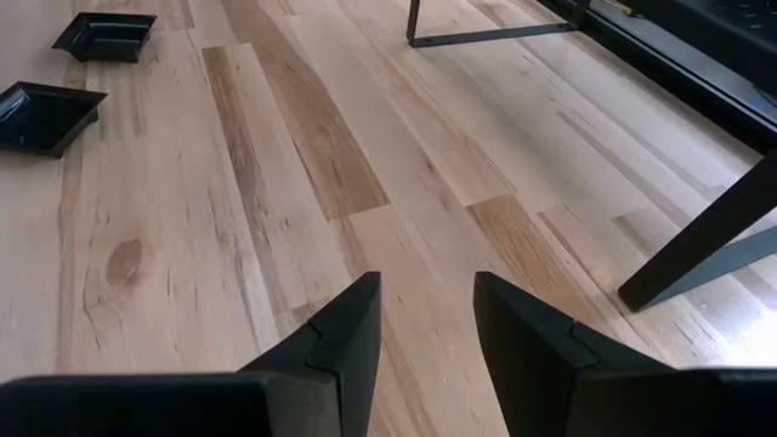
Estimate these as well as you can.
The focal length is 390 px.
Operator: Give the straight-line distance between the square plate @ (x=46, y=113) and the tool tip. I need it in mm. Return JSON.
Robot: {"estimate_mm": 313}
